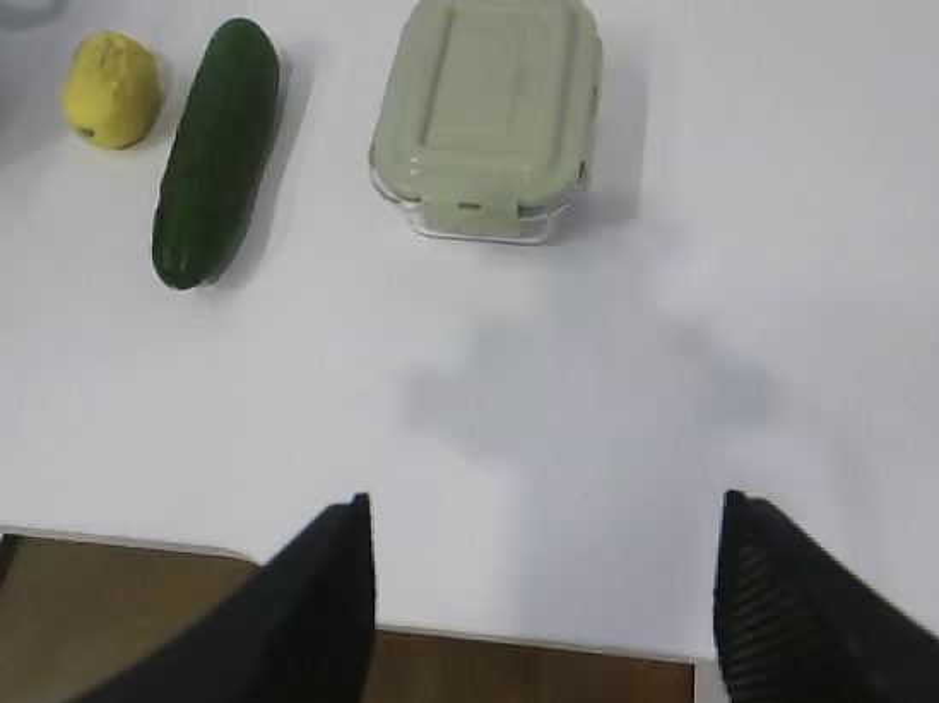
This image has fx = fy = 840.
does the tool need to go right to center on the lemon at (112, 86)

Nope.

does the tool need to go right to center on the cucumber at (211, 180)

Nope.

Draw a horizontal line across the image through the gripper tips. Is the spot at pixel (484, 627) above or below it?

Below.

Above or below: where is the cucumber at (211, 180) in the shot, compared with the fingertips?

Above.

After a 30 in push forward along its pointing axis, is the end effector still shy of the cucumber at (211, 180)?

Nope.

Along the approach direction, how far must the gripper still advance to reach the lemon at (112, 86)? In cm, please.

38.3

